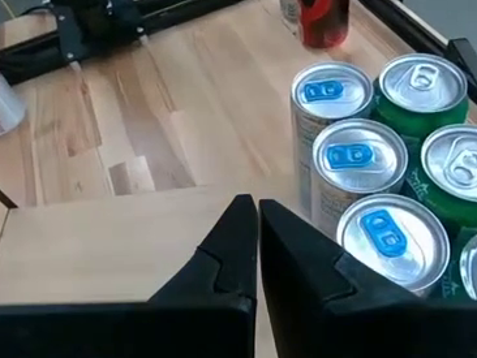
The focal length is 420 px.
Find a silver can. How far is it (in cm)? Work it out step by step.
Position in the image: (361, 158)
Opposite edges: (320, 131), (367, 195)
Apparent size = √((367 - 320)² + (195 - 131)²) = 79 px
Physical size ≈ 4.7 cm
Distance from the camera = focal length × physical size / apparent size = 420 × 4.7 / 79 = 25.0 cm
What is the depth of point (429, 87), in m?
0.275
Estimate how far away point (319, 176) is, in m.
0.238
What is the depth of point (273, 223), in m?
0.087
